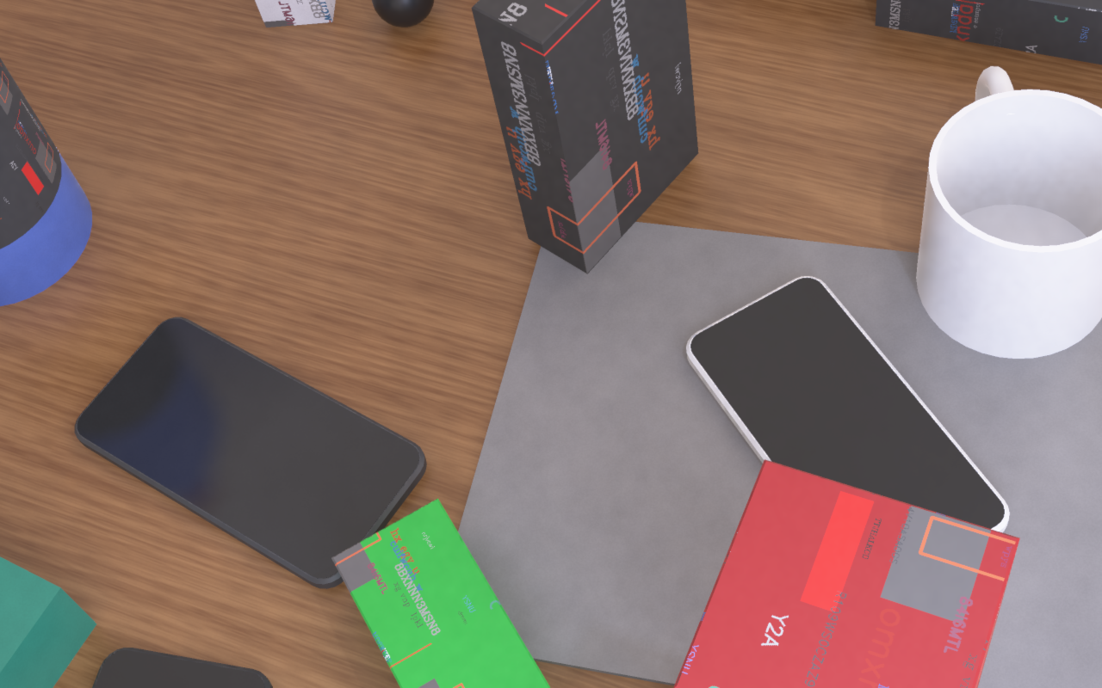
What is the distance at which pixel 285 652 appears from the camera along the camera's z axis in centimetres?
65.5

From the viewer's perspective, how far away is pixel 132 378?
2.401 feet

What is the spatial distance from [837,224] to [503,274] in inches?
6.35

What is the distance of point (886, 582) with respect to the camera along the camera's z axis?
417mm

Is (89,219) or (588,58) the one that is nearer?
(588,58)

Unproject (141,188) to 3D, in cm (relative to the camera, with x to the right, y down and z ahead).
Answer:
(-21.4, -8.1, 80.6)

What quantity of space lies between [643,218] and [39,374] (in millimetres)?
304

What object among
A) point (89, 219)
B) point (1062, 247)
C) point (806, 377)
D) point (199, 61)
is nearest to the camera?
point (1062, 247)

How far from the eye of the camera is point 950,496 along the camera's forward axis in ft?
2.103

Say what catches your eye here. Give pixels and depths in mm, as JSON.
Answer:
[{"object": "phone", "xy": [250, 449], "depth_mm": 702}]

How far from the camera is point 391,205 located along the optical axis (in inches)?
30.64

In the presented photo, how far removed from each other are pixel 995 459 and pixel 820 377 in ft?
0.268

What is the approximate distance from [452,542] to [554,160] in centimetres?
17.1

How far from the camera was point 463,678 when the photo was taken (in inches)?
23.42

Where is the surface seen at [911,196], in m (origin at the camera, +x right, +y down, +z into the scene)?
(0.172, -0.071, 0.738)

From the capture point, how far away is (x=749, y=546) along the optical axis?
428 millimetres

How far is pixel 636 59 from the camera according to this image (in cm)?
66.9

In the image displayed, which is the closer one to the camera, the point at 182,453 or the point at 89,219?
the point at 182,453
